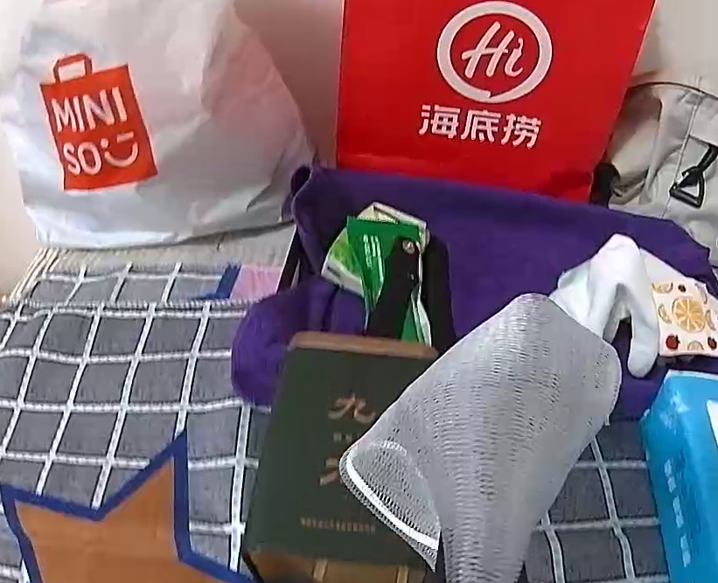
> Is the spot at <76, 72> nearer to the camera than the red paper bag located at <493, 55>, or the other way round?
the spot at <76, 72>
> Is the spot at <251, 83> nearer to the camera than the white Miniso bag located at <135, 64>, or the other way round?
the white Miniso bag located at <135, 64>
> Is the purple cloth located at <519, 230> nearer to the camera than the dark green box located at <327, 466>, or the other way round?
the dark green box
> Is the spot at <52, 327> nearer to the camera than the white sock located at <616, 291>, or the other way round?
the white sock located at <616, 291>
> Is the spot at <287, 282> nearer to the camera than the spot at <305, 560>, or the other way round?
the spot at <305, 560>
